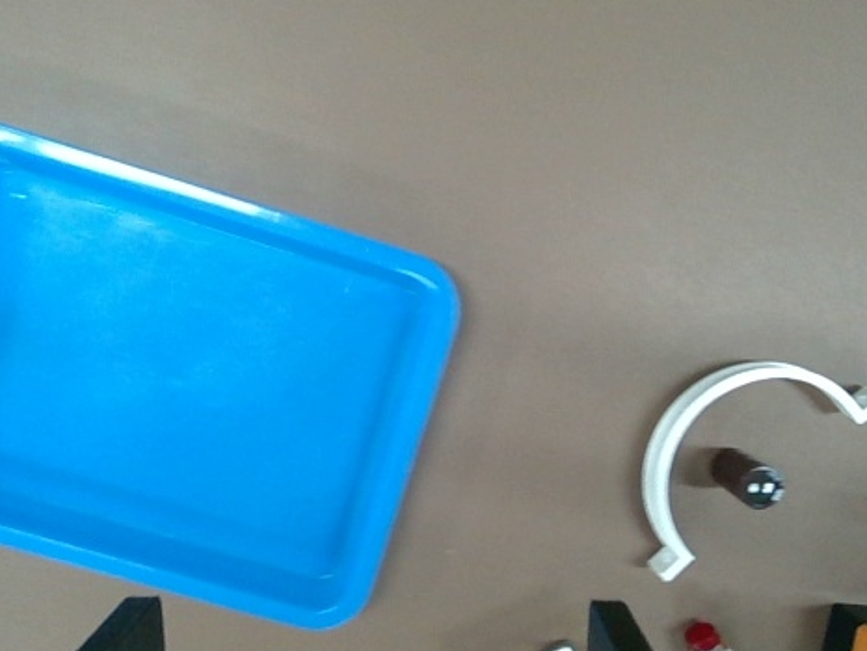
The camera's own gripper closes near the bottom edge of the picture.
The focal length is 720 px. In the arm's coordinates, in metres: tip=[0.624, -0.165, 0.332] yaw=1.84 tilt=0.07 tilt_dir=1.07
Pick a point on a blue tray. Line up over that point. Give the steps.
Blue tray: at (164, 382)
Going straight down, the gripper lands at: (382, 392)
Error right in the image ~ -0.147 m
Error up in the image ~ 0.011 m
Image right, in the arm's axes = (cos(yaw), sin(yaw)) = (cos(1.84), sin(1.84)) = (-0.266, 0.964)
Image up, in the arm's axes = (-sin(yaw), cos(yaw)) = (-0.964, -0.266)
Move = error right * image right + error up * image up = -0.147 * (-0.266, 0.964) + 0.011 * (-0.964, -0.266) = (0.028, -0.145) m
New position = tip + move = (0.624, -0.165) + (0.028, -0.145) = (0.652, -0.310) m
Length of the move = sqrt(0.028**2 + (-0.145)**2) = 0.148 m
Lined up already (within 0.02 m)? 0.148 >= 0.02, so no
